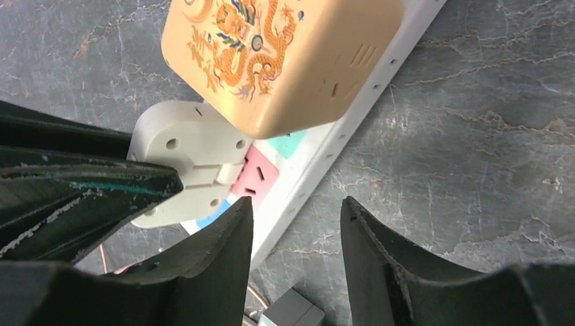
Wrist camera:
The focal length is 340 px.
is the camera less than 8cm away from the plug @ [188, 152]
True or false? false
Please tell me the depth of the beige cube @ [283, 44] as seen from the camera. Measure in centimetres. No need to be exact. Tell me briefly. The z-distance from the camera to the beige cube @ [283, 44] is 9cm.
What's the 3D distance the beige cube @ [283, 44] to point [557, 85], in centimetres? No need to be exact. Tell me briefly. Between the beige cube @ [283, 44] and point [557, 85], the distance is 11cm.
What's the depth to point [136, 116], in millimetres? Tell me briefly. In camera coordinates, point [136, 116] has a depth of 295mm.
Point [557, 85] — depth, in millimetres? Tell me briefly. The range from the camera to point [557, 85] is 128mm.
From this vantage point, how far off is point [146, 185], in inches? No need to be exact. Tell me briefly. The distance between the lens and point [146, 185] is 6in.
